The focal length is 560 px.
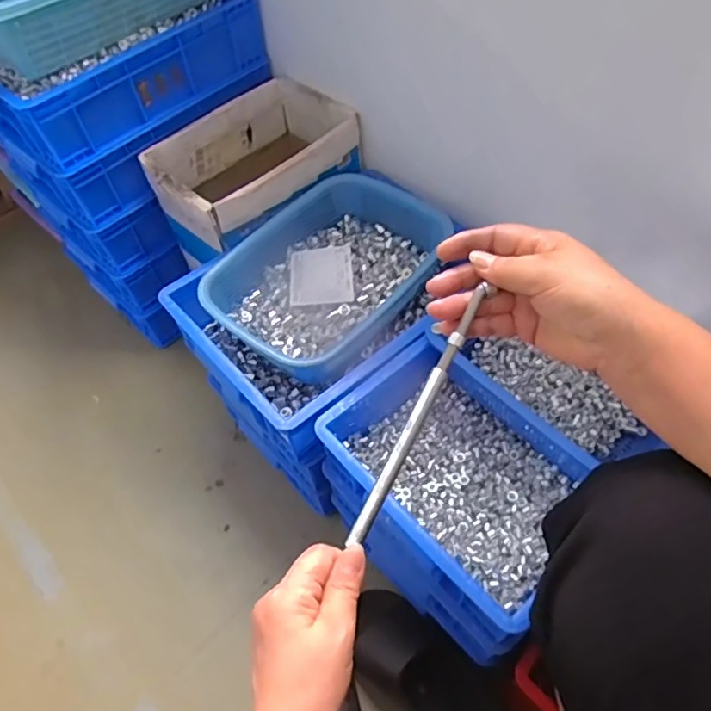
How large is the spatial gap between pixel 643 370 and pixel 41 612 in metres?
0.91

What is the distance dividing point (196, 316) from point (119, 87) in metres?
0.35

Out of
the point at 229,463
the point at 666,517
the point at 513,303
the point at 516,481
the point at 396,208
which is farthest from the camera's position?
the point at 229,463

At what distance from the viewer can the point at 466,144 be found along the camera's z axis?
77.0 centimetres

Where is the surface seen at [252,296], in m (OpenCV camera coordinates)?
(-0.152, -0.087, 0.833)

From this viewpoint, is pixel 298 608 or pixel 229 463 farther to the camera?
pixel 229 463

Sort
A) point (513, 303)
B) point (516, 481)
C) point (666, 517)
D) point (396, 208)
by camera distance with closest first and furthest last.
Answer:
1. point (666, 517)
2. point (513, 303)
3. point (516, 481)
4. point (396, 208)

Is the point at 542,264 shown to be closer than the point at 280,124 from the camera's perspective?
Yes

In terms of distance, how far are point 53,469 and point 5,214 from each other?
0.81 meters

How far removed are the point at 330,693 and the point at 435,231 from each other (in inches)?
25.46

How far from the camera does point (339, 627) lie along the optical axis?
1.134 ft

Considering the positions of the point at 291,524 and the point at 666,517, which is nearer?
the point at 666,517

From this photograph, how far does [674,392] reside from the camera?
336 mm

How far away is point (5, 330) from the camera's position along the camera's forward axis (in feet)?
3.97

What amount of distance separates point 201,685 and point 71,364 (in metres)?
0.67

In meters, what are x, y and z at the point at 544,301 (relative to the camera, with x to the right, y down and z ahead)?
(0.122, -0.035, 0.362)

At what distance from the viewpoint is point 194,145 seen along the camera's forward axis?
3.002 feet

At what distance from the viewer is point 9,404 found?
43.30 inches

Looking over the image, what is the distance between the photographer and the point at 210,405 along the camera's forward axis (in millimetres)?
1053

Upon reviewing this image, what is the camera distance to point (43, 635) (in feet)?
2.74

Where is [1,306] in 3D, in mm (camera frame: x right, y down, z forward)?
(-803, -110, 1275)

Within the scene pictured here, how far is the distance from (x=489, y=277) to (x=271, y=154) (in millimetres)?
781

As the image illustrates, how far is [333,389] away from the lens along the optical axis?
0.70 m
